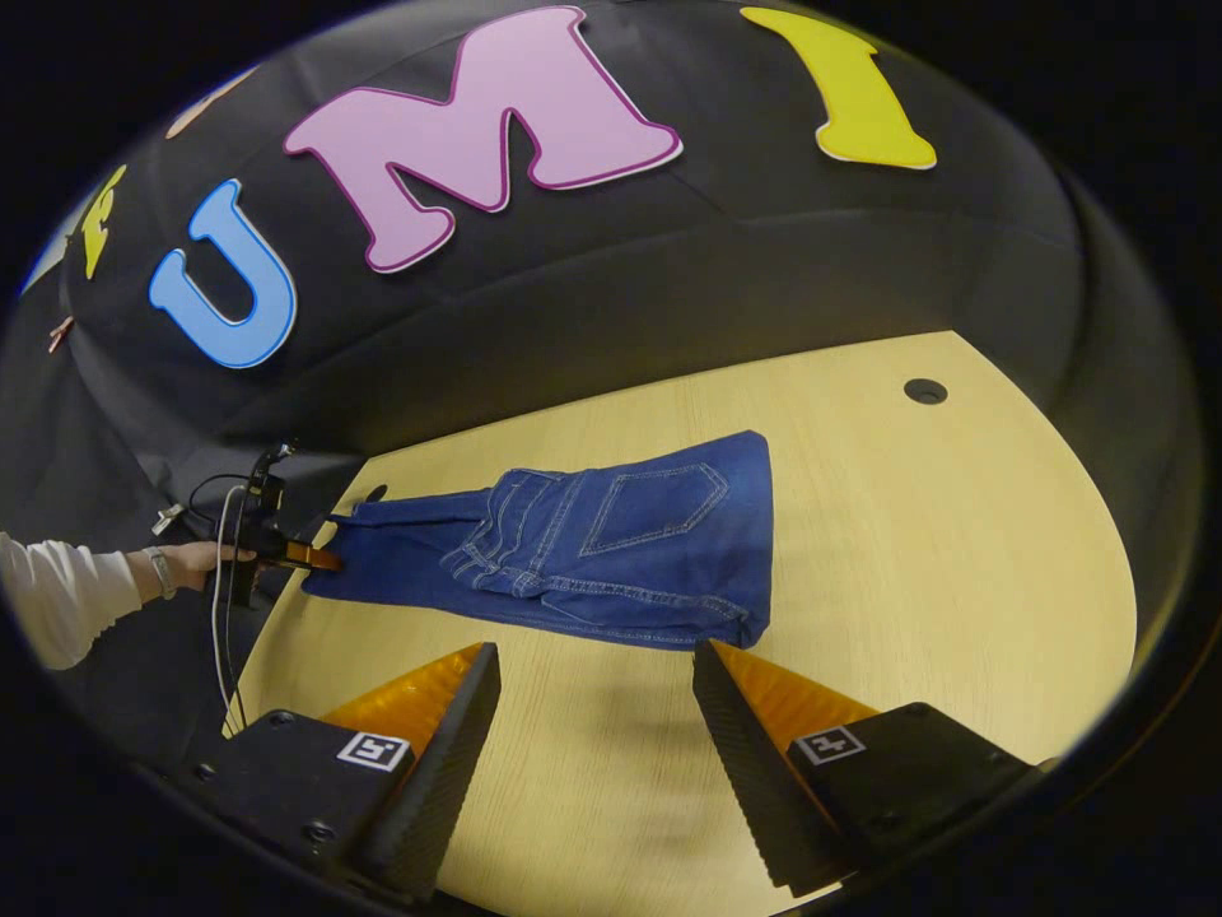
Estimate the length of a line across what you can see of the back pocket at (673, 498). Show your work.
Physical size ≈ 12.7 cm
Opposite edges: (596, 517), (726, 486)
Apparent size = √((726 - 596)² + (517 - 486)²) = 134 px
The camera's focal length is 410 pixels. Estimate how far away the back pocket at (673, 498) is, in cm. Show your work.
Depth = focal length × physical size / apparent size = 410 × 12.7 / 134 = 38.9 cm
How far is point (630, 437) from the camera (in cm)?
49.2
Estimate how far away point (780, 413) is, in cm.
42.0
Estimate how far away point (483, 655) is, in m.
0.133
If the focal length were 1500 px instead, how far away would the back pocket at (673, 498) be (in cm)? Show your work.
Depth = focal length × physical size / apparent size = 1500 × 12.7 / 134 = 142.2 cm
